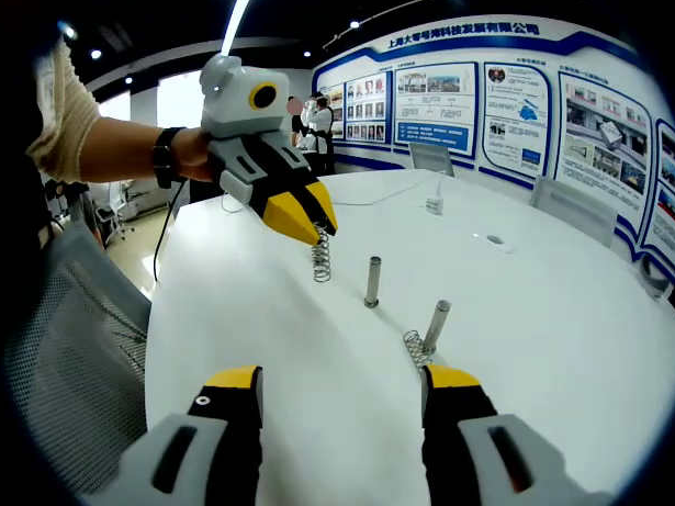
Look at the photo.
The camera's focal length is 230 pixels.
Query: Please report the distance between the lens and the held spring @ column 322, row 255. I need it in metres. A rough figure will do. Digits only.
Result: 0.19
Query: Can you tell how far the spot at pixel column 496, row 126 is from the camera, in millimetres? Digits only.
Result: 1491
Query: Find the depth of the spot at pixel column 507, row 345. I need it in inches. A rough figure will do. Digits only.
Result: 7
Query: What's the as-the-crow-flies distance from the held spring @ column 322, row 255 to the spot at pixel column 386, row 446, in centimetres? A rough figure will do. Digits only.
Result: 16
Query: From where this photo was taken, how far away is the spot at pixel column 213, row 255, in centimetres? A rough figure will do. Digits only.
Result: 35
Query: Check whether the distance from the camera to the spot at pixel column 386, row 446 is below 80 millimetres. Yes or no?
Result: no
